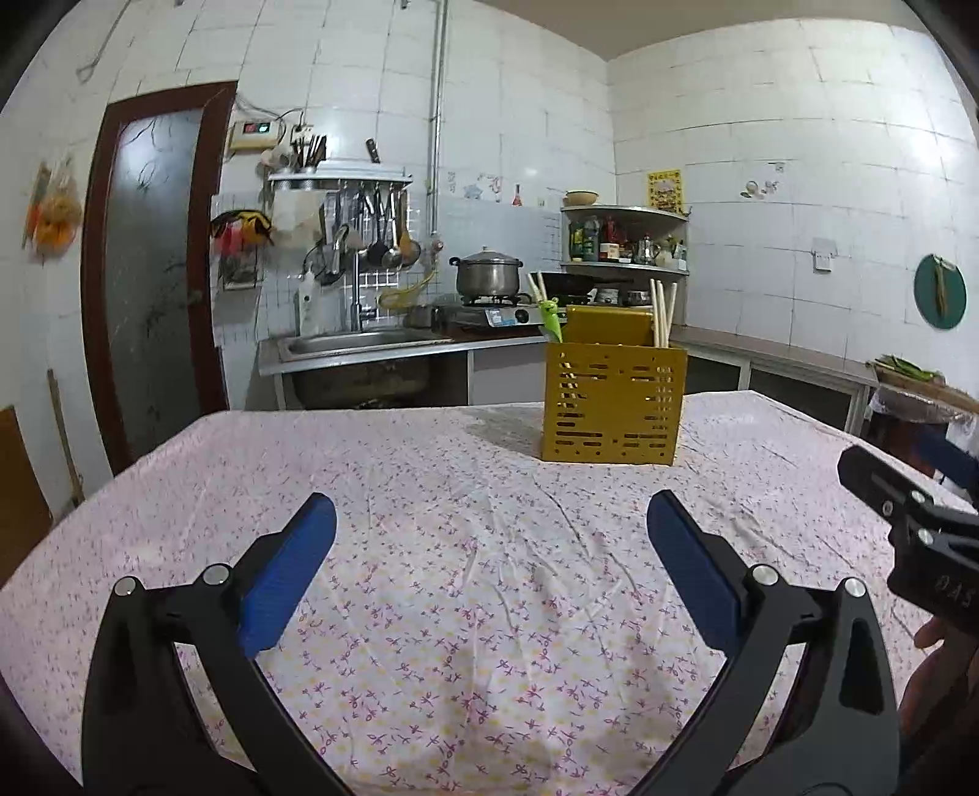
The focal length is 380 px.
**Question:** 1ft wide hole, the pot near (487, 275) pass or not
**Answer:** Yes

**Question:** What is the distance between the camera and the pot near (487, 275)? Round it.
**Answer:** 4ft

